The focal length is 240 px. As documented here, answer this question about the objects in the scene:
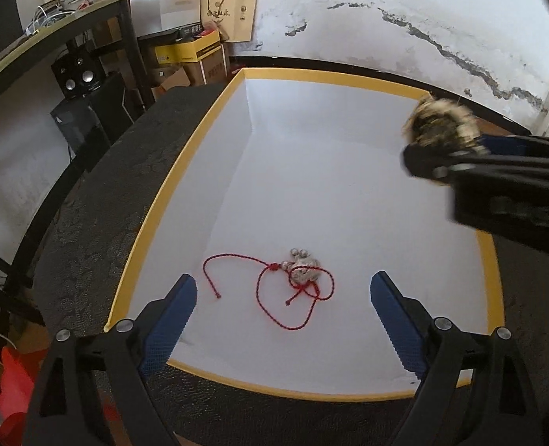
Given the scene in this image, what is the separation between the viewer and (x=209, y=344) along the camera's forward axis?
0.193m

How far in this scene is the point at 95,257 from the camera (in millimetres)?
244

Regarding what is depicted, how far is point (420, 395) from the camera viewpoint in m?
0.041

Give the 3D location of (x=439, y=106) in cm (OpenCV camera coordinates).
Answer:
(8.9, -6.2, 9.7)

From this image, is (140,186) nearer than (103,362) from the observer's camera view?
No

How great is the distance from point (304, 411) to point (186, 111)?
1.575 ft

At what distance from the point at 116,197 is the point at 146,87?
2.217ft

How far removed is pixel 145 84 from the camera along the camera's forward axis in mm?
698

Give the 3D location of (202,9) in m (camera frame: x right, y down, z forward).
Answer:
(-0.448, -1.273, 0.975)

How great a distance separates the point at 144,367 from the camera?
2.34 inches

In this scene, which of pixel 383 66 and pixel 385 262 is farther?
pixel 383 66

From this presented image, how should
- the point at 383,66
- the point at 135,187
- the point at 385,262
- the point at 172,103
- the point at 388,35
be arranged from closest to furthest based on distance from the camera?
the point at 385,262
the point at 135,187
the point at 172,103
the point at 388,35
the point at 383,66

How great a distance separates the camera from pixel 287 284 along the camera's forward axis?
0.222 metres

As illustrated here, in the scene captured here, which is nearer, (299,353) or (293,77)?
(299,353)

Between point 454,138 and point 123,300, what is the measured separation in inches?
8.24

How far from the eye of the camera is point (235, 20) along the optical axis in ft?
3.312

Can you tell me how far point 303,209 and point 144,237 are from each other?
6.81 inches

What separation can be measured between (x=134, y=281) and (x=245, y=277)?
0.372 ft

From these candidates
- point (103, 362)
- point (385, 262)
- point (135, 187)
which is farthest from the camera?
point (135, 187)

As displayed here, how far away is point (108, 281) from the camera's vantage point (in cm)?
22.7

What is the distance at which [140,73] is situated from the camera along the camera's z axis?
650 millimetres

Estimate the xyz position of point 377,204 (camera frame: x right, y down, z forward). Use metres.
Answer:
(0.121, -0.021, 0.265)

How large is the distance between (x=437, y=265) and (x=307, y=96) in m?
0.254
